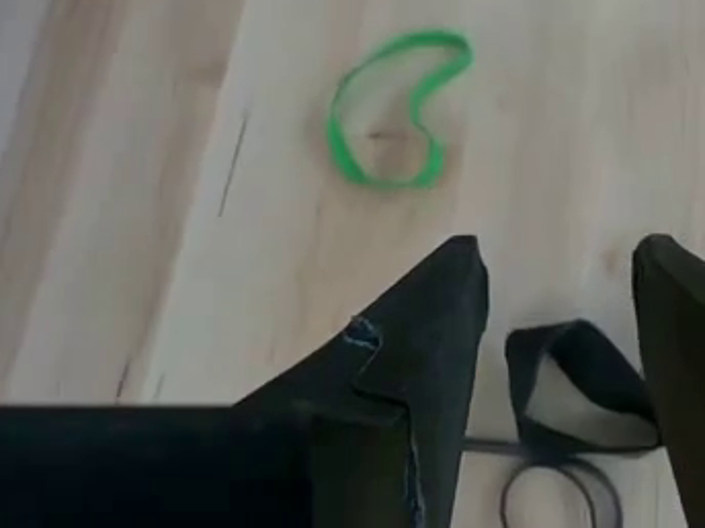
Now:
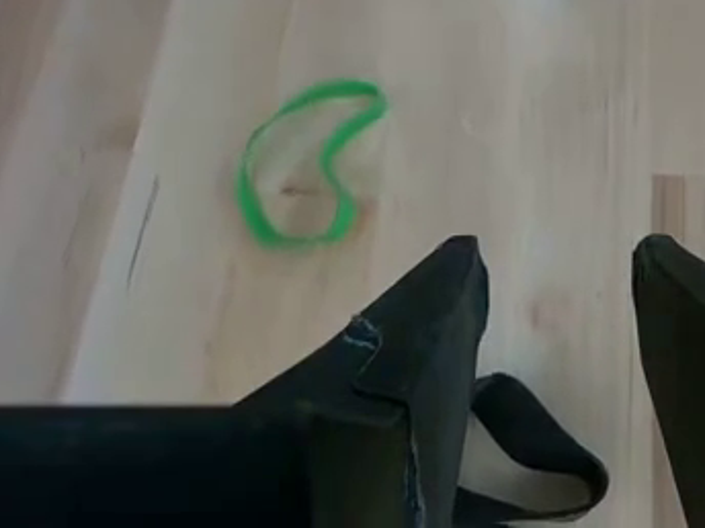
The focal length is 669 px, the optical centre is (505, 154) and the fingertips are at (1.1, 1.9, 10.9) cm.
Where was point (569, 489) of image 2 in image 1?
[637, 429]
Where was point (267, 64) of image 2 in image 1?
[356, 9]
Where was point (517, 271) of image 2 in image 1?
[592, 223]
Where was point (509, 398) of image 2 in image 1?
[585, 341]
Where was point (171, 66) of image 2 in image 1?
[260, 5]
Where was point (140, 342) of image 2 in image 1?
[234, 268]
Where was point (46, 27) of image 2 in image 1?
out of view
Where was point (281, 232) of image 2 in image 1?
[369, 174]
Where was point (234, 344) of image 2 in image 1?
[324, 276]
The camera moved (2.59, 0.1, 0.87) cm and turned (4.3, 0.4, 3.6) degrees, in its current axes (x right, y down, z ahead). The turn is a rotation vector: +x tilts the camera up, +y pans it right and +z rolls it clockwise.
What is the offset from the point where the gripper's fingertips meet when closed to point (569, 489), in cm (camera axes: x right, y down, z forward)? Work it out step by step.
Same point in image 1: (637, 429)
Lens distortion: small
Corrected for the turn = (637, 429) rotated by (-4.3, -0.4, -3.6) degrees = (656, 480)
Parallax in x = 656 - 569 = 87 px
Pixels from centre = 656 - 505 = 151 px
Depth = (focal length × move right - pixels from centre × move ahead) / parallax = (669 × 2.59 - 151 × 0.87) / 87 = (1732.71 - 131.37) / 87 = 1601.34 / 87 = 18.4 cm
Right of the camera = (x - centre x) × depth / focal length = (569 - 505) × 18.4 / 669 = 1.8 cm
Down from the camera = (y - centre y) × depth / focal length = (489 - 154) × 18.4 / 669 = 9.2 cm
Offset = (right, down, depth) - fingertips = (1.8, 9.2, 18.4) - (1.1, 1.9, 10.9) = (0.7, 7.3, 7.5) cm
Would closing now pinch that exact spot? no
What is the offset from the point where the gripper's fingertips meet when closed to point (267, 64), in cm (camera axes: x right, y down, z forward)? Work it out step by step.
Same point in image 1: (356, 9)
Lens distortion: small
Corrected for the turn = (356, 9) rotated by (-4.3, -0.4, -3.6) degrees = (346, 70)
Parallax in x = 346 - 267 = 79 px
Pixels from centre = 346 - 505 = -159 px
Depth = (focal length × move right - pixels from centre × move ahead) / parallax = (669 × 2.59 - (-159) × 0.87) / 79 = (1732.71 - (-138.33)) / 79 = 1871.04 / 79 = 23.7 cm
Right of the camera = (x - centre x) × depth / focal length = (267 - 505) × 23.7 / 669 = -8.4 cm
Down from the camera = (y - centre y) × depth / focal length = (64 - 154) × 23.7 / 669 = -3.2 cm
Offset = (right, down, depth) - fingertips = (-8.4, -3.2, 23.7) - (1.1, 1.9, 10.9) = (-9.5, -5.1, 12.8) cm
Would closing now pinch that exact spot? no
